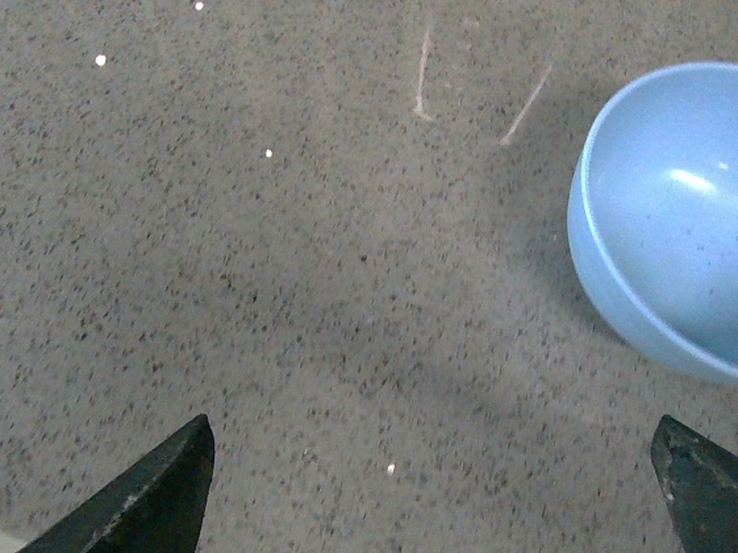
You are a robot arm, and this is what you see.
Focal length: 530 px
How deep is the blue bowl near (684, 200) relative to the fingertips, in the gripper's pointing direction? -> 17.1cm
Would you say the blue bowl is left or right of the gripper? -> Right
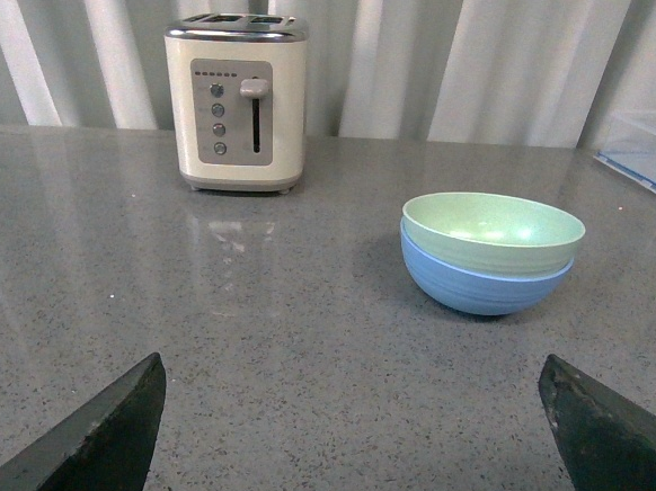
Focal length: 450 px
How deep is the blue bowl near (466, 291) relative to the fingertips, in the gripper's pointing direction? -> 19.6cm
Would you say the green bowl near (523, 234) is left or right of the gripper? -> Right
